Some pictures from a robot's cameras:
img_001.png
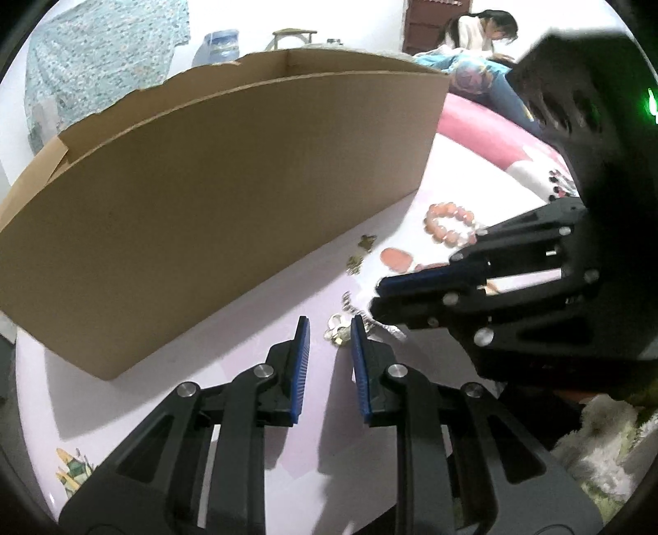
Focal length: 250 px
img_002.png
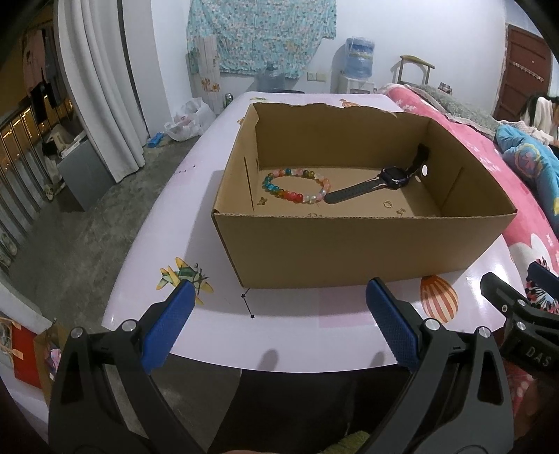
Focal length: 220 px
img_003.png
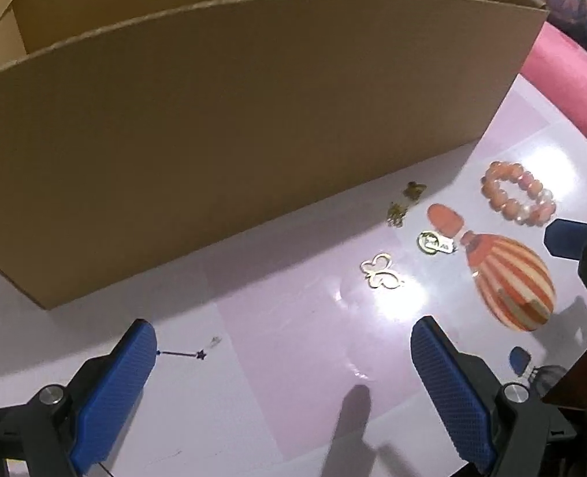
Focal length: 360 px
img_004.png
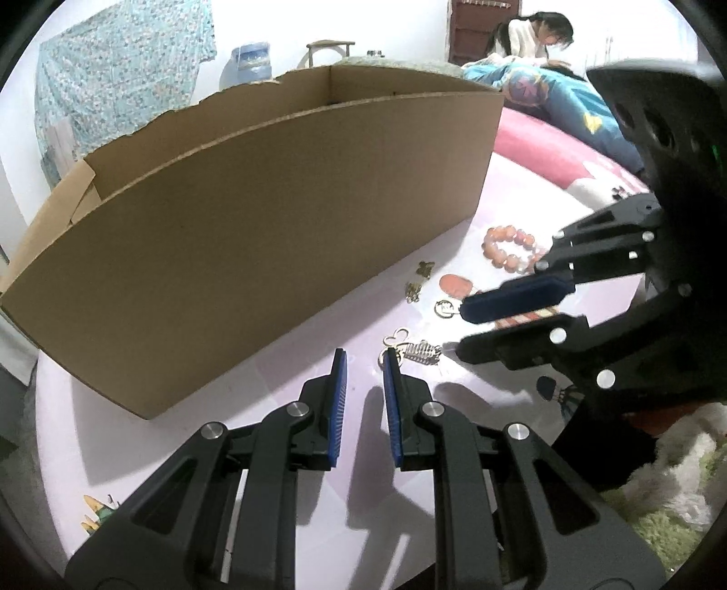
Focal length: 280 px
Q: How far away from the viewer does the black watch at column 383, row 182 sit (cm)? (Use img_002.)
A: 31cm
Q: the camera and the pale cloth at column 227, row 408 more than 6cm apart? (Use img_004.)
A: yes
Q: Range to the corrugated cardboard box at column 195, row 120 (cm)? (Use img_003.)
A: 10cm
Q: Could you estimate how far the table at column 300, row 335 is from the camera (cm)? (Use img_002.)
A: 18cm
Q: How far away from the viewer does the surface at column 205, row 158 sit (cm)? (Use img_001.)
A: 7cm
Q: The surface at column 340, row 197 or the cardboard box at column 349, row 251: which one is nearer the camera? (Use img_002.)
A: the cardboard box at column 349, row 251
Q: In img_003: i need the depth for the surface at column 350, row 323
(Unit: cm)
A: 15cm
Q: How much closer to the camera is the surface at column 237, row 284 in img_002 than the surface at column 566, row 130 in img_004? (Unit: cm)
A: 21cm
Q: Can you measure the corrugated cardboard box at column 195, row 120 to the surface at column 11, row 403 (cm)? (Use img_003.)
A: 15cm
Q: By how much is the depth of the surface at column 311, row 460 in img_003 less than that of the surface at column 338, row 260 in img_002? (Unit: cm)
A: 5cm
